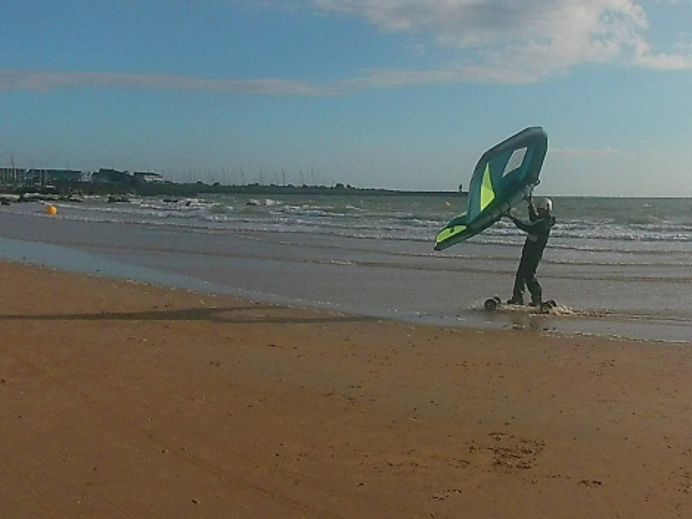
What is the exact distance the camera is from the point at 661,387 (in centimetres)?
795

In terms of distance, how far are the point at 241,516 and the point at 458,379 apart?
373cm

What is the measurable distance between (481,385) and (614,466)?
7.51 ft

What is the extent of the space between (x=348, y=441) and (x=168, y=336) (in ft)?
14.5

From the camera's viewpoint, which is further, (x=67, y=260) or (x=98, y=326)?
(x=67, y=260)

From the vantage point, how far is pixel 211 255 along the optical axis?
21672 mm

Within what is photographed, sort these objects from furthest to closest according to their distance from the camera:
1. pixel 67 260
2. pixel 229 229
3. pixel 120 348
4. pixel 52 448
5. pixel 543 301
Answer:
pixel 229 229, pixel 67 260, pixel 543 301, pixel 120 348, pixel 52 448

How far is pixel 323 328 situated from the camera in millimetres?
10968

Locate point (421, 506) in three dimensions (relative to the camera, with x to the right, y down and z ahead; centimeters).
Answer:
(43, 141, 494)

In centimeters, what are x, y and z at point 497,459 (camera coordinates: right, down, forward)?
(102, 134, 579)

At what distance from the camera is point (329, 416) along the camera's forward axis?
264 inches

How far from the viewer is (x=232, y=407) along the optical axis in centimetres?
689

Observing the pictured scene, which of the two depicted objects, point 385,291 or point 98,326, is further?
point 385,291

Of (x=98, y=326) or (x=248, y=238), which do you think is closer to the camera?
(x=98, y=326)

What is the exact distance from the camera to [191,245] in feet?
82.5

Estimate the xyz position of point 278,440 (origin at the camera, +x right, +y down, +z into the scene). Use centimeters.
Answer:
(-48, 128, 610)

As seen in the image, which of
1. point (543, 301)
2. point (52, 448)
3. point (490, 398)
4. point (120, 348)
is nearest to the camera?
point (52, 448)

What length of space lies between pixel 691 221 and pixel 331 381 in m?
41.1

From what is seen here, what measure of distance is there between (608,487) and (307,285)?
1070 cm

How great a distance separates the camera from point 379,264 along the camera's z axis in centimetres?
1990

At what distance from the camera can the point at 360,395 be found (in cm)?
739

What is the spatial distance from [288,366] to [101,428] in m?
2.61

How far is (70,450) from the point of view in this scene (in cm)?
574
